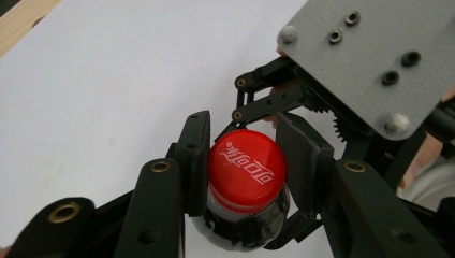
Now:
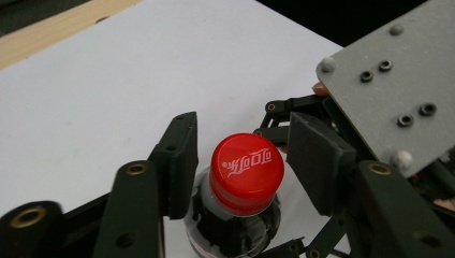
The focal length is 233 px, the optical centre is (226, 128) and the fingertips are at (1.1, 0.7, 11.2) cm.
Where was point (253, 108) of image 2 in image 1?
[228, 72]
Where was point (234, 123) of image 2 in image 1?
[212, 93]
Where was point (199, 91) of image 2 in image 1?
[168, 72]
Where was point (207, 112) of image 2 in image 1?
[183, 91]
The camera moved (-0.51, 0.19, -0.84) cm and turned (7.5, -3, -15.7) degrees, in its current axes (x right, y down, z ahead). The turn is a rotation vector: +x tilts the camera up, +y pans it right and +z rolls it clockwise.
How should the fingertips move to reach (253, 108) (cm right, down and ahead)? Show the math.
In image 1: (228, 72)
Lens distortion: small
With the camera's turn undone = (228, 72) rotated by (-7.5, 3, 15.7) degrees = (251, 107)
Disparity in x = 251 - 253 = -2 px, too small to triangulate
Depth: about 33.8 cm
Right of the camera = (x - centre x) * depth / focal length = (253 - 226) * 33.8 / 233 = 3.9 cm
Down from the camera = (y - centre y) * depth / focal length = (108 - 128) * 33.8 / 233 = -2.9 cm
Offset = (right, down, depth) - fingertips = (3.9, -2.9, 33.8) - (1.1, 0.7, 11.2) = (2.8, -3.6, 22.6) cm
Would the fingertips close on that exact spot? no
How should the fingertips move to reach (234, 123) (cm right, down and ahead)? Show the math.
In image 1: (212, 93)
Lens distortion: small
With the camera's turn undone = (212, 93) rotated by (-7.5, 3, 15.7) degrees = (230, 123)
Disparity in x = 230 - 234 = -4 px, too small to triangulate
Depth: about 32.0 cm
Right of the camera = (x - centre x) * depth / focal length = (234 - 226) * 32.0 / 233 = 1.1 cm
Down from the camera = (y - centre y) * depth / focal length = (123 - 128) * 32.0 / 233 = -0.7 cm
Offset = (right, down, depth) - fingertips = (1.1, -0.7, 32.0) - (1.1, 0.7, 11.2) = (0.0, -1.4, 20.8) cm
Would the fingertips close on that exact spot? no
